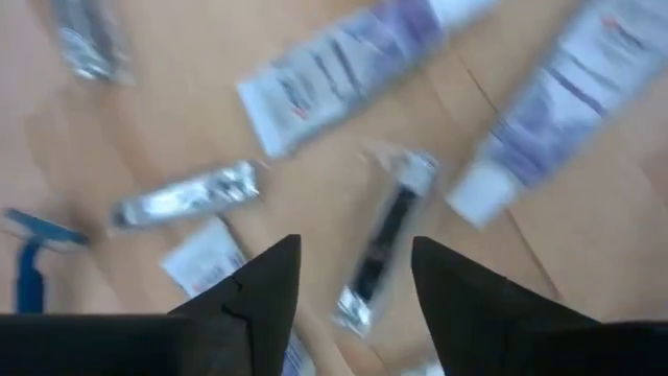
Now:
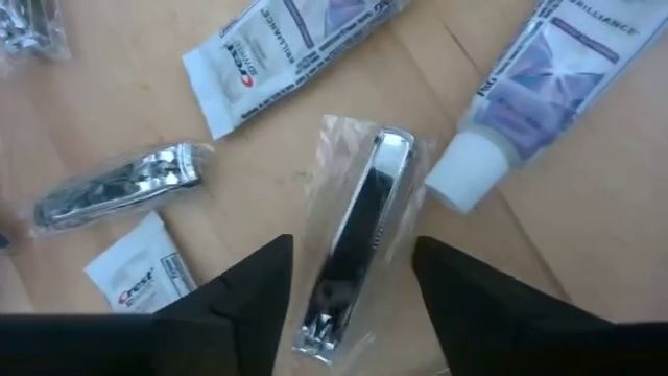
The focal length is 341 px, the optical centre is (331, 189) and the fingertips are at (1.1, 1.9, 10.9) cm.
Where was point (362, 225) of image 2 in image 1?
[389, 231]
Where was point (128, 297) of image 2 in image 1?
[202, 285]
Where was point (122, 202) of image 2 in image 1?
[193, 210]
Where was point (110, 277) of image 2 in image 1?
[183, 270]
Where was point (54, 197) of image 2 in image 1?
[132, 207]
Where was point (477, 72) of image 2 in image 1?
[491, 108]
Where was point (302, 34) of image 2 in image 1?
[348, 76]
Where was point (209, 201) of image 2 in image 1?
[263, 207]
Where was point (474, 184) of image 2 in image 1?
[485, 204]
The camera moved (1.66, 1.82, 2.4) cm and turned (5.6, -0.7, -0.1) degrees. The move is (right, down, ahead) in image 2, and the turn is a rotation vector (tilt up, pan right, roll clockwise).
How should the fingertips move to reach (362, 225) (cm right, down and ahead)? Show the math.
Same point in image 1: (389, 231)
Lens distortion: small
Corrected for the turn = (389, 231) rotated by (-5.6, 0.7, 0.1) degrees = (394, 266)
Shift in y = 266 - 225 = 41 px
Pixels from centre = 266 - 189 = 77 px
Depth = (focal length × move down - pixels from centre × move ahead) / shift = (341 × 1.82 - 77 × 2.4) / 41 = (620.62 - 184.8) / 41 = 435.82 / 41 = 10.6 cm
Right of the camera = (x - centre x) × depth / focal length = (362 - 331) × 10.6 / 341 = 1.0 cm
Down from the camera = (y - centre y) × depth / focal length = (225 - 189) × 10.6 / 341 = 1.1 cm
Offset = (right, down, depth) - fingertips = (1.0, 1.1, 10.6) - (1.1, 1.9, 10.9) = (-0.1, -0.8, -0.3) cm
Is that point where the fingertips would close? yes
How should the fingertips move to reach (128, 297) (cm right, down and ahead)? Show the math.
Same point in image 1: (202, 285)
Lens distortion: small
Corrected for the turn = (202, 285) rotated by (-5.6, 0.7, 0.1) degrees = (202, 321)
Shift in x = 202 - 128 = 74 px
Pixels from centre = 202 - 331 = -129 px
Depth = (focal length × move right - pixels from centre × move ahead) / shift = (341 × 1.66 - (-129) × 2.4) / 74 = (566.06 - (-309.6)) / 74 = 875.66 / 74 = 11.8 cm
Right of the camera = (x - centre x) × depth / focal length = (128 - 331) × 11.8 / 341 = -7.0 cm
Down from the camera = (y - centre y) × depth / focal length = (297 - 189) × 11.8 / 341 = 3.7 cm
Offset = (right, down, depth) - fingertips = (-7.0, 3.7, 11.8) - (1.1, 1.9, 10.9) = (-8.1, 1.8, 0.9) cm
Is that point where the fingertips would close? no
